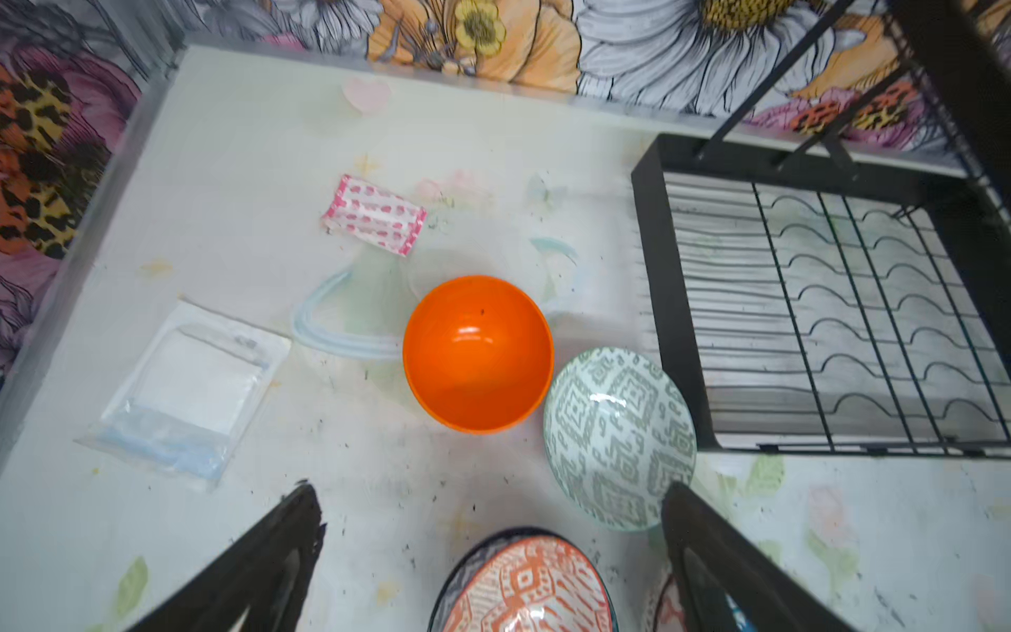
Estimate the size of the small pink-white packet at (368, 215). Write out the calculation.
True size ≈ 8.7 cm
Opposite edges: (333, 200), (417, 237)
Size in the image = √((417 - 333)² + (237 - 200)²) = 92 px
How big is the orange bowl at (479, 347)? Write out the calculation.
True size ≈ 11.4 cm
Opposite edges: (463, 277), (493, 432)
Size in the image = √((493 - 463)² + (432 - 277)²) = 158 px
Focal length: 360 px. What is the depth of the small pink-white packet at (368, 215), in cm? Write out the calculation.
Depth = focal length · true size / size in the image = 360 · 8.7 / 92 = 34.0 cm
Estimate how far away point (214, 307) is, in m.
0.298
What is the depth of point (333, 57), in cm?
42.7
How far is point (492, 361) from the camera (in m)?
0.311
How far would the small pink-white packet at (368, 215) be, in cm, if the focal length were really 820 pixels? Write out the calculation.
Depth = focal length · true size / size in the image = 820 · 8.7 / 92 = 77.5 cm
